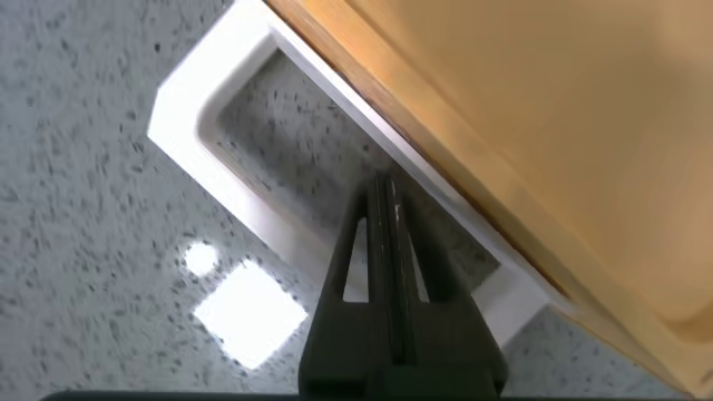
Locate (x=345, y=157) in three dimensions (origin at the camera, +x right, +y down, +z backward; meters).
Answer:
(-0.004, -0.021, -0.163)

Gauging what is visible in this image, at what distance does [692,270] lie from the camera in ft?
0.328

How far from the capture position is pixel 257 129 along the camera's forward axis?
16.0cm

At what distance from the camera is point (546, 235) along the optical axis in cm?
8.8

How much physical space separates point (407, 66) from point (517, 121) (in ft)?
0.112

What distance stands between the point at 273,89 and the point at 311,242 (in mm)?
74

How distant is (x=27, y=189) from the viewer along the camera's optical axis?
0.157m

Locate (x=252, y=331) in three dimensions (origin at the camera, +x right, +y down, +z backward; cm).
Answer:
(-4.7, 5.9, -16.8)

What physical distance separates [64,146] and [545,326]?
23.6 cm

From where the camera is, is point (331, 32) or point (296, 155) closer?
point (331, 32)

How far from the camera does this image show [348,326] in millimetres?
73

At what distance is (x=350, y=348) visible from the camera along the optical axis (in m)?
0.069

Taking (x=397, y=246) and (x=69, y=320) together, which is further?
(x=69, y=320)

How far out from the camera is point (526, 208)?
88mm

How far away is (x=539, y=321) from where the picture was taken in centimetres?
17.5

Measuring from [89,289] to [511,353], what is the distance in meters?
0.200

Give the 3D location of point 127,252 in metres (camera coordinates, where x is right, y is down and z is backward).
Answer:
(-0.102, 0.021, -0.161)

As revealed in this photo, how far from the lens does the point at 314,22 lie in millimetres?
85

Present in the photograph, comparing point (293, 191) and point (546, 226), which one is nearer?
point (546, 226)

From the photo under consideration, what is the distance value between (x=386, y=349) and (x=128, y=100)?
0.154 metres

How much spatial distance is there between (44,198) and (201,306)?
83mm

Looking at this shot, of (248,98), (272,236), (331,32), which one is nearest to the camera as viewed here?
(331,32)

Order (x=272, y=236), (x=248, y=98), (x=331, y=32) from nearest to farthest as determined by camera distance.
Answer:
(x=331, y=32), (x=272, y=236), (x=248, y=98)
